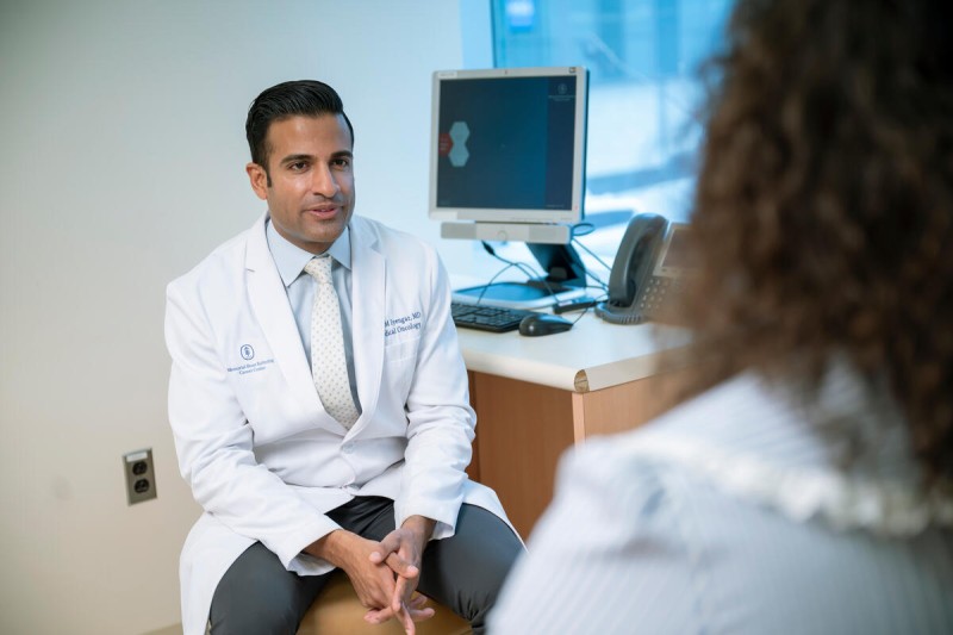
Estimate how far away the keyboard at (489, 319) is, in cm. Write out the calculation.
Edge pixels: (451, 304), (536, 314)
Physical span: about 19.3 cm
Apparent span = sqrt((536 - 451)^2 + (314 - 304)^2) = 86 px
Focal length: about 940 px
Depth = focal length * physical span / apparent span = 940 * 19.3 / 86 = 211.0 cm
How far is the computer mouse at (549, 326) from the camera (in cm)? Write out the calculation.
Edge pixels: (519, 325), (573, 325)
Physical span: about 11.4 cm
Apparent span = 573 - 519 = 54 px
Depth = focal length * physical span / apparent span = 940 * 11.4 / 54 = 198.4 cm
